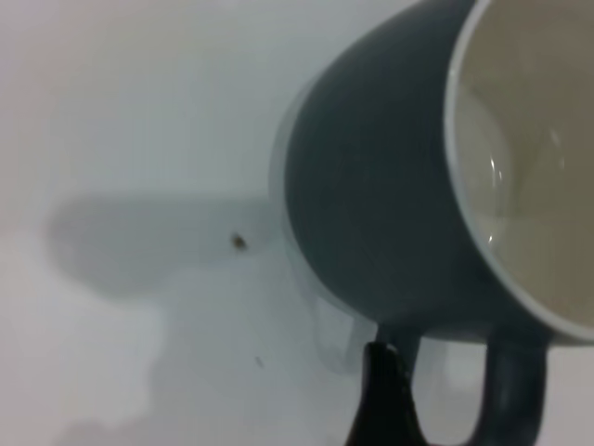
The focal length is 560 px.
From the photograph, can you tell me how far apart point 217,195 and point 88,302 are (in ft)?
0.162

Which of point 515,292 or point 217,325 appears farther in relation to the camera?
point 217,325

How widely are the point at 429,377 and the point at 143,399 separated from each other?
0.097m

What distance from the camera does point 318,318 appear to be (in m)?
0.187

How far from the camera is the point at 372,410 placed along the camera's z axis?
97 mm

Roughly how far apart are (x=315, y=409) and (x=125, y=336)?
0.213 ft

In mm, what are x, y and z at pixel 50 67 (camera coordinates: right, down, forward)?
(-70, -46, 165)

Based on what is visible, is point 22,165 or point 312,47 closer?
point 22,165

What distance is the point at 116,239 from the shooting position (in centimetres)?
16.8

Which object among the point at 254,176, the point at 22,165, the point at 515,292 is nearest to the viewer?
the point at 515,292

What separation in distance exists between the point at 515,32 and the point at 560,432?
15.1 cm

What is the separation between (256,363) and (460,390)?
77mm

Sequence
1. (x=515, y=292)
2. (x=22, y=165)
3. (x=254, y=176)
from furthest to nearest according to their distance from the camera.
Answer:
1. (x=254, y=176)
2. (x=22, y=165)
3. (x=515, y=292)

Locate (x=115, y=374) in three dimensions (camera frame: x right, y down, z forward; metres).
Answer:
(-0.051, 0.043, 0.166)

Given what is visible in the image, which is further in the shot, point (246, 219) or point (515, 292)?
point (246, 219)

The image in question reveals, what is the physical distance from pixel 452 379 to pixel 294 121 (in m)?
0.107

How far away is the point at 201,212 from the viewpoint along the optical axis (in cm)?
17.6

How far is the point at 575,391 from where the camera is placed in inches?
8.64

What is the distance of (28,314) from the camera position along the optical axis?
0.159m

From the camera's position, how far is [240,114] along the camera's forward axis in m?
0.182

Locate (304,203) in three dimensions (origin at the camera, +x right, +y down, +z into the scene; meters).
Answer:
(0.004, -0.007, 0.164)

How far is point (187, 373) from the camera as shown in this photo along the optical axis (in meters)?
0.172

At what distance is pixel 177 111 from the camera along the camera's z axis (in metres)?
0.176
